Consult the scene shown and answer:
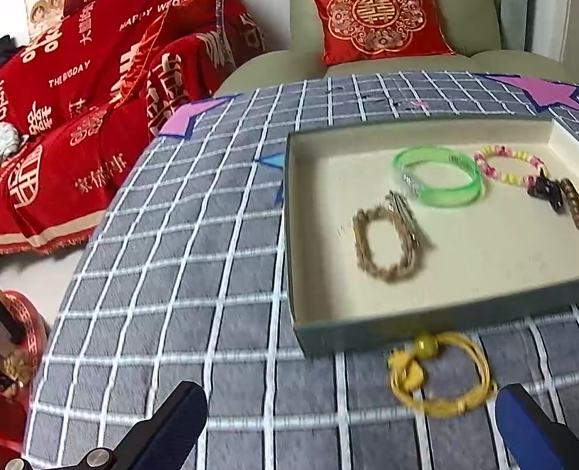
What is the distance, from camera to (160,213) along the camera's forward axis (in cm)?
32.9

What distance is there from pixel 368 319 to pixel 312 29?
1196 millimetres

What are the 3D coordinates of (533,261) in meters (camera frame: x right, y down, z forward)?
(0.167, 0.013, 0.195)

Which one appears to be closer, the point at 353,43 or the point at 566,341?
the point at 566,341

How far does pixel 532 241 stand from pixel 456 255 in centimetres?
6.5

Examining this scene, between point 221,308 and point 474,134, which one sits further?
point 474,134

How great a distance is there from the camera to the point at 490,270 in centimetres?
19.7

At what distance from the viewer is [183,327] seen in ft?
0.73

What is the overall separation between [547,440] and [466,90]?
502 mm

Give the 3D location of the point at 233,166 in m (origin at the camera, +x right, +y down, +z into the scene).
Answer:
(-0.061, -0.074, 0.363)

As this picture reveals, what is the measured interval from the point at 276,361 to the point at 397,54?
1025 millimetres

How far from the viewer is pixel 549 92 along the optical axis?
1.383 feet

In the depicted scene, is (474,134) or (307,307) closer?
(307,307)

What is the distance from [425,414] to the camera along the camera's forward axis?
5.75 inches

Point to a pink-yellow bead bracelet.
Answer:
[511,165]

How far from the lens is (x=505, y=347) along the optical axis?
0.16 meters

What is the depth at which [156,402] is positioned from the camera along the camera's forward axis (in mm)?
184

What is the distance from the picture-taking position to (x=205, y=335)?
0.697ft
